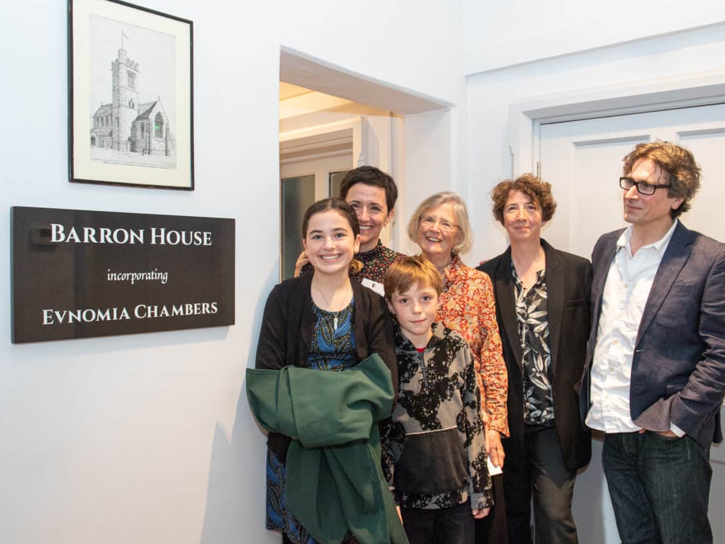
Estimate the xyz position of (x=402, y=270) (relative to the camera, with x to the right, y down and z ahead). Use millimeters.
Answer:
(113, -4, 1645)

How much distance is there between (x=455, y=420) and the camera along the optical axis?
1623 millimetres

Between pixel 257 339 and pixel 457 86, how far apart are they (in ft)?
4.85

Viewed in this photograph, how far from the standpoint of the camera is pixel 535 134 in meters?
2.46

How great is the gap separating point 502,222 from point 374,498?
1.00 meters

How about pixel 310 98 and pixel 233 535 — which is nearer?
pixel 233 535

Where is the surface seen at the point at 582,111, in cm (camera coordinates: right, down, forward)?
(87, -63, 232)

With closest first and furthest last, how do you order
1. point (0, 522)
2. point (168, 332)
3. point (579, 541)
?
point (0, 522) → point (168, 332) → point (579, 541)

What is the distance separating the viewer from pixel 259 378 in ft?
4.96

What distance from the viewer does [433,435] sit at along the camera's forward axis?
5.23 feet

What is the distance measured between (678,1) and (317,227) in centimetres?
152

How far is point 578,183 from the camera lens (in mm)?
2359

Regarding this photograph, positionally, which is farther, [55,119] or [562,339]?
[562,339]

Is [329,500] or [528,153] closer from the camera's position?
[329,500]

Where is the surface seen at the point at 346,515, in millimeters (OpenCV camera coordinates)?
(-40, 619, 1491)

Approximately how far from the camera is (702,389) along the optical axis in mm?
1521

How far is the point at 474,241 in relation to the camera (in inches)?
102

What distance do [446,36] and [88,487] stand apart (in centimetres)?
210

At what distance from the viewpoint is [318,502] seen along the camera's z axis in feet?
4.94

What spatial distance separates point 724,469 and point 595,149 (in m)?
1.25

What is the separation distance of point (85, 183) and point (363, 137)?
1.70 meters

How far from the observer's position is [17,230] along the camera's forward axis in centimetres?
122

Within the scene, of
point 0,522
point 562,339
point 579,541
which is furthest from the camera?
point 579,541
